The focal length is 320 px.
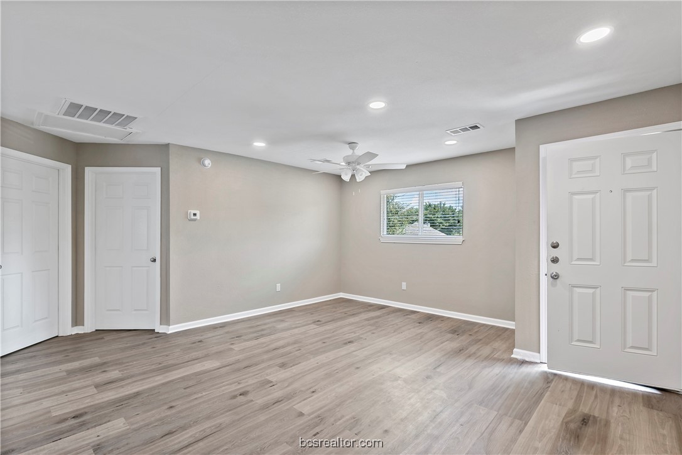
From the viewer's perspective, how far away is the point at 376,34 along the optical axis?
1957 millimetres

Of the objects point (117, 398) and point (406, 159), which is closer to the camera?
point (117, 398)

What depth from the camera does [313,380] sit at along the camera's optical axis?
2.94m

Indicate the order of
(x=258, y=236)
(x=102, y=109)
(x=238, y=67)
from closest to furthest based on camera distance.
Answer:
1. (x=238, y=67)
2. (x=102, y=109)
3. (x=258, y=236)

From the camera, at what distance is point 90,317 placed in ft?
14.4

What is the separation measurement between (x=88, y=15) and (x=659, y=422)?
4.44 m

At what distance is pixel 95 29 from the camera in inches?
74.5

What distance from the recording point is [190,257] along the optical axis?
4.63 metres

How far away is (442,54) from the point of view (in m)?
2.18

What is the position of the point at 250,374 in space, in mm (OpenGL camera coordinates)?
(-858, -1397, -3072)

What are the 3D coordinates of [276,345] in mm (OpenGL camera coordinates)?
(-773, -1413, -3871)

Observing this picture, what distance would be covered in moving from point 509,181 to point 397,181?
1.93m

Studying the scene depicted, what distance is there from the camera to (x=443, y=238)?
5.35m

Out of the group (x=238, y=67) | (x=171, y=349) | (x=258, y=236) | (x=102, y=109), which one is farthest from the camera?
(x=258, y=236)

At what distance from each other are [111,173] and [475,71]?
4654 millimetres

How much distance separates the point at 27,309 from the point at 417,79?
4962 mm

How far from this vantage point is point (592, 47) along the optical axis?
2104mm

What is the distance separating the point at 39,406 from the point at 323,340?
8.57ft

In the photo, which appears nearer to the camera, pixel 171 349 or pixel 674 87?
pixel 674 87

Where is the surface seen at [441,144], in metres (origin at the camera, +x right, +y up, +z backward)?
(1.37, 1.14, -4.41)

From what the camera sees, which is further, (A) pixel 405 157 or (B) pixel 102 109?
(A) pixel 405 157

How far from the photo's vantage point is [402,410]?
2.46 m

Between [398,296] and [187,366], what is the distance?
375 centimetres
